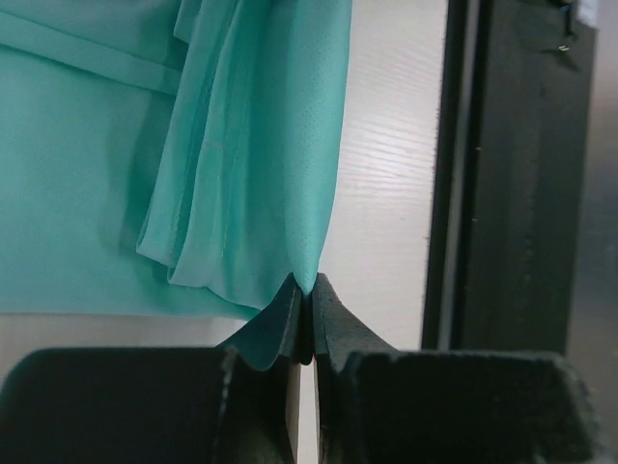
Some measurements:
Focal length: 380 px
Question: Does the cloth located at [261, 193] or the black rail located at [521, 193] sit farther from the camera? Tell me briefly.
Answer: The more distant is the black rail.

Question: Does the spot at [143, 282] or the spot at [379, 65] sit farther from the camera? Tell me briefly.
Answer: The more distant is the spot at [379, 65].

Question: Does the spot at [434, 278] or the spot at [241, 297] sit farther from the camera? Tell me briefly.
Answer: The more distant is the spot at [434, 278].

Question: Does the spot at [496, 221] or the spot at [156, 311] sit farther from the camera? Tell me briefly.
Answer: The more distant is the spot at [496, 221].

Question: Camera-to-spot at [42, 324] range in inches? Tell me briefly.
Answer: Depth: 5.7 inches.

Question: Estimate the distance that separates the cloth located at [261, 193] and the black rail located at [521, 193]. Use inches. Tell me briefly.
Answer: approx 8.7 inches

